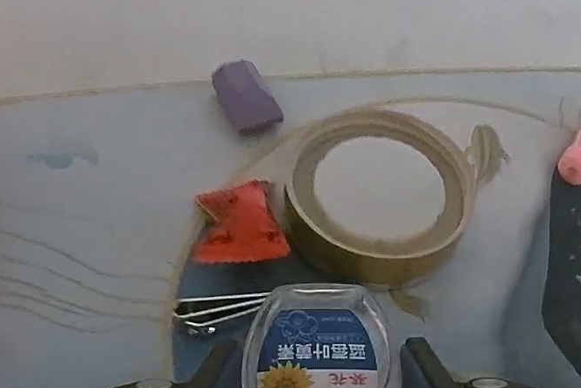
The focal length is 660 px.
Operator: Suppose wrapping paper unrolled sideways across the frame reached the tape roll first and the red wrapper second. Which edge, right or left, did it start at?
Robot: Right.
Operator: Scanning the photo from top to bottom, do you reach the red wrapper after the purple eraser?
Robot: Yes.
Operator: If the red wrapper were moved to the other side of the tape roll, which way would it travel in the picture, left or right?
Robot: Right.
